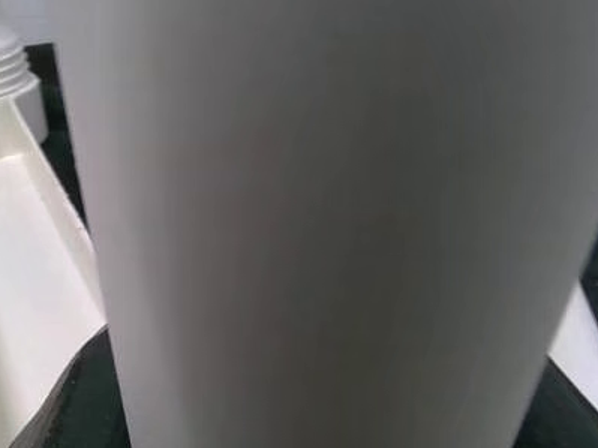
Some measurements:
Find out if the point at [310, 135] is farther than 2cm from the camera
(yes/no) yes
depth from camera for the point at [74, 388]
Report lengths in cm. 6.3cm
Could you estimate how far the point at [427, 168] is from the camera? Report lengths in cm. 4.5cm
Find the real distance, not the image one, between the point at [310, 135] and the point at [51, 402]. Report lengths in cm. 4.3cm
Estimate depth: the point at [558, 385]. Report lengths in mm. 66mm
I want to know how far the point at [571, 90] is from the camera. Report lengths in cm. 4.6cm
